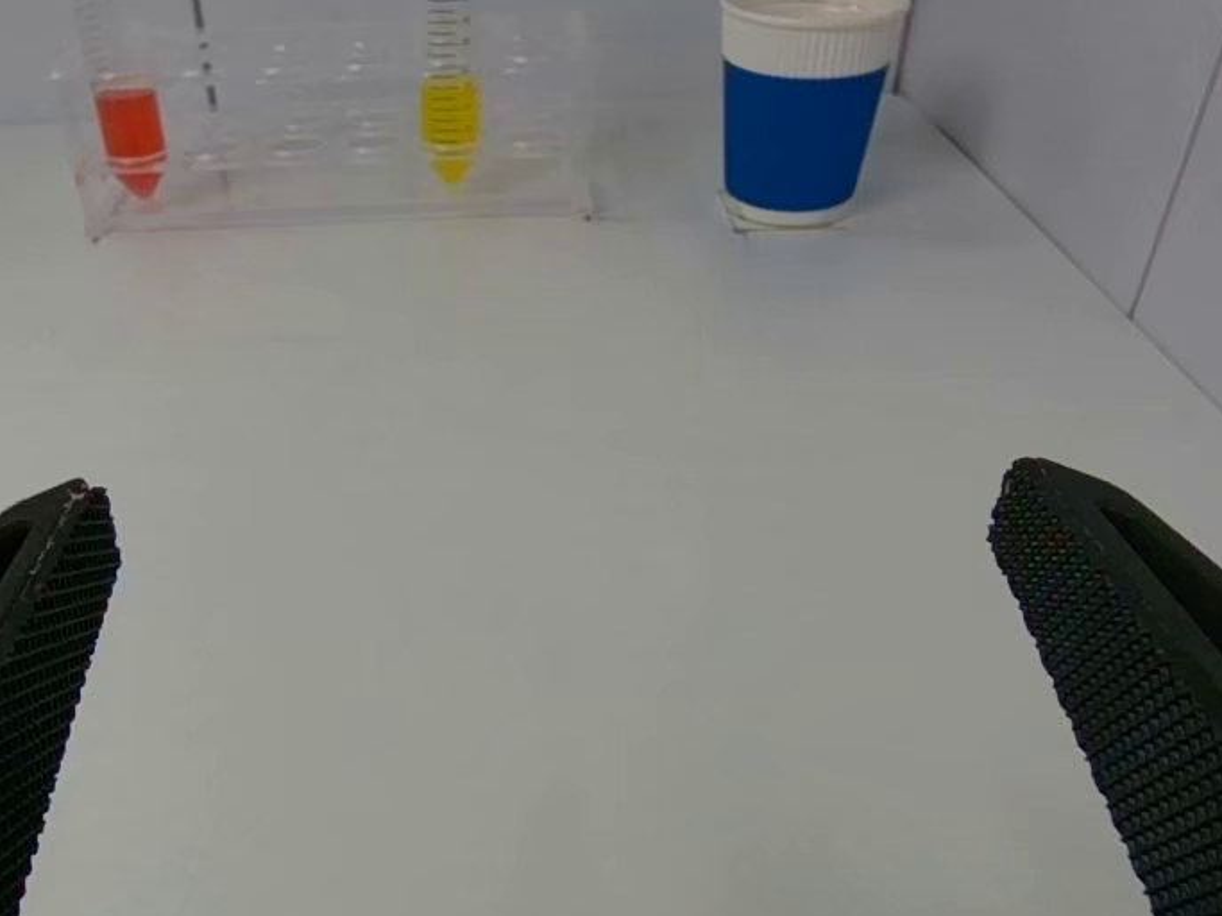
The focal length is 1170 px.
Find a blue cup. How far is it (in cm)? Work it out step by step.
Position in the image: (809, 27)
Endpoints: (725, 101), (879, 101)
Span in pixels = 879 - 725 = 154 px
Actual span ~ 6.3 cm
Depth = focal length * actual span / span in pixels = 1170 * 6.3 / 154 = 47.9 cm
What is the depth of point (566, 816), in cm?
26.7
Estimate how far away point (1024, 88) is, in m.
0.522
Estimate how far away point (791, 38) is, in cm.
46.1
